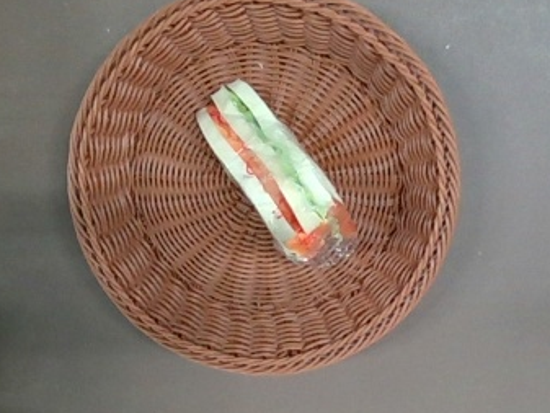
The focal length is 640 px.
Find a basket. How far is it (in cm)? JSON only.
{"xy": [147, 281], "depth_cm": 52.1}
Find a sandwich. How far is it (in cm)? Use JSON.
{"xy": [276, 175], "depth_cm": 42.3}
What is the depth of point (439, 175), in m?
0.46
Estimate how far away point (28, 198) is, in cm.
53.7
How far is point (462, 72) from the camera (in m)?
0.49
